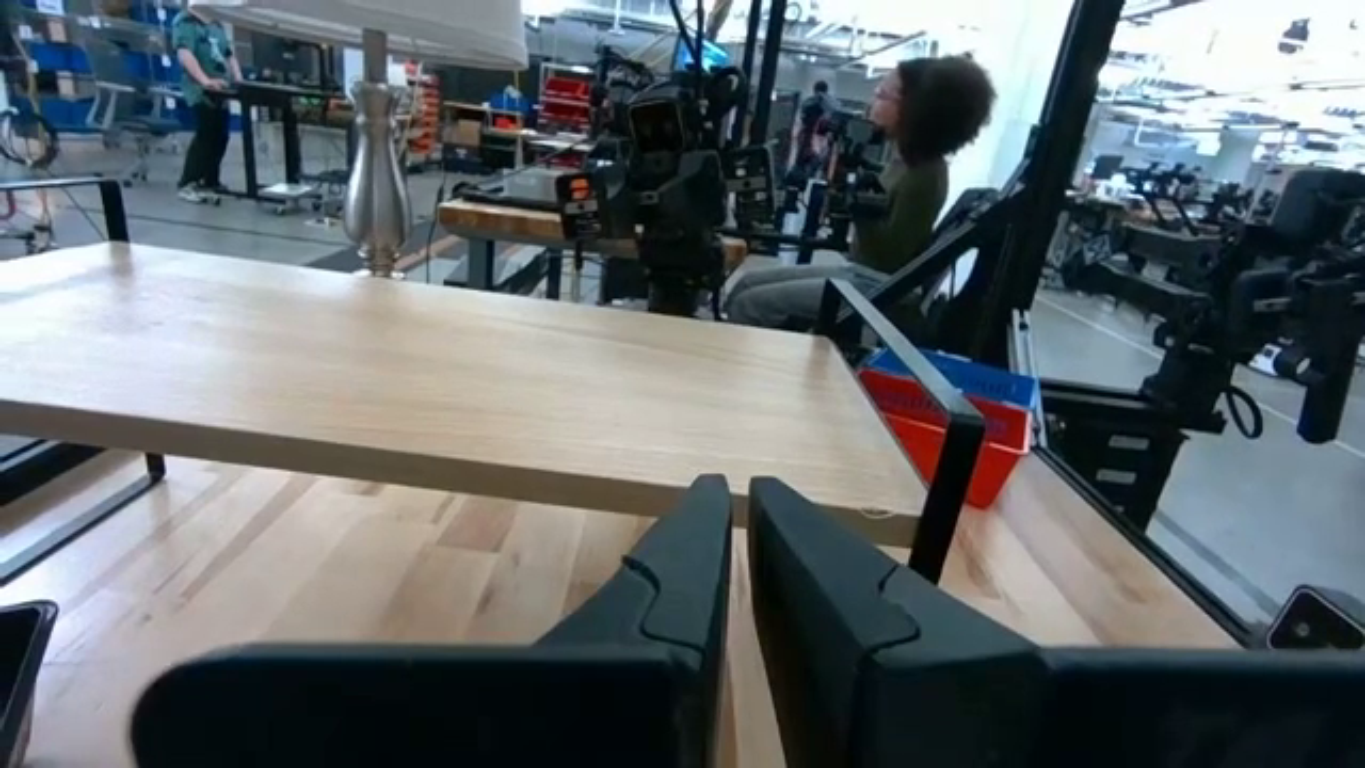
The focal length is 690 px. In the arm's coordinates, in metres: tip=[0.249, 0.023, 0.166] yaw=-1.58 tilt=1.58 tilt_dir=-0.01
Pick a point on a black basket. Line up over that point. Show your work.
Black basket: at (35, 619)
Where the gripper would land: below the image
Error right in the image ≈ -0.241 m
Error up in the image ≈ 0.119 m
Image right, in the arm's axes = (cos(yaw), sin(yaw)) = (cos(-1.58), sin(-1.58)) = (-0.009, -1.000)
Image up, in the arm's axes = (-sin(yaw), cos(yaw)) = (1.000, -0.009)
Move = error right · image right + error up · image up = -0.241 · (-0.009, -1.000) + 0.119 · (1.000, -0.009) = (0.121, 0.240) m
Target = tip + move = (0.249, 0.023) + (0.121, 0.240) = (0.370, 0.263) m
Length of the move = √(0.121² + 0.240²) = 0.269 m
Lined up already (within 0.02 m)? 0.269 ≥ 0.02, so no
